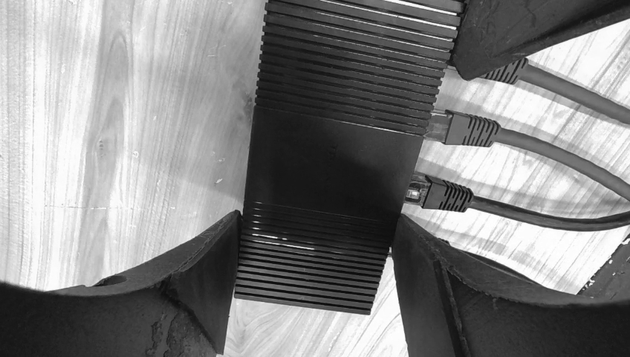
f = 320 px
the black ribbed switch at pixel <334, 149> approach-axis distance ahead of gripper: 0.6 cm
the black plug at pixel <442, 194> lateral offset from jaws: 5.5 cm right
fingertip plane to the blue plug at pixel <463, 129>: 1.8 cm
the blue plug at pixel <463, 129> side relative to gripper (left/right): Right
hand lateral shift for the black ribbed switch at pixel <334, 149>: 0.7 cm right
